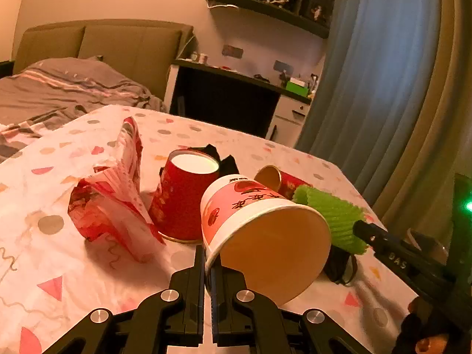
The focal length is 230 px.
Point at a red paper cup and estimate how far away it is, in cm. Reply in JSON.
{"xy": [188, 173], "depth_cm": 20.4}
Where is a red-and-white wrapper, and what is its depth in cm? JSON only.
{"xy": [106, 203], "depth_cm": 16.9}
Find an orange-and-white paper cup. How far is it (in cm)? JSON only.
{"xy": [274, 239], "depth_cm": 14.3}
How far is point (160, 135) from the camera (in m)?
0.48
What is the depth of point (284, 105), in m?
1.30
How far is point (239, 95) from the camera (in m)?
1.44
